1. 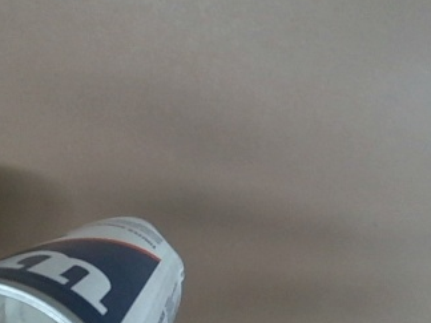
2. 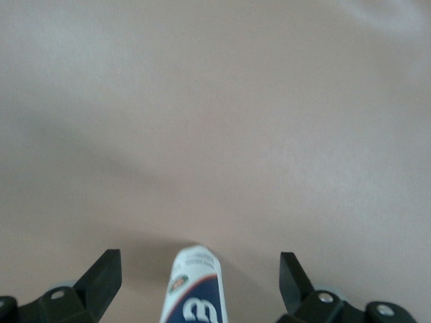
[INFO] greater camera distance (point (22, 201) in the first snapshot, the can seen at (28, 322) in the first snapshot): point (22, 201) in the first snapshot
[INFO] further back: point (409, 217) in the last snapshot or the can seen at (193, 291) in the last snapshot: point (409, 217) in the last snapshot
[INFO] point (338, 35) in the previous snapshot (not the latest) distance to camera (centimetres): 47.8
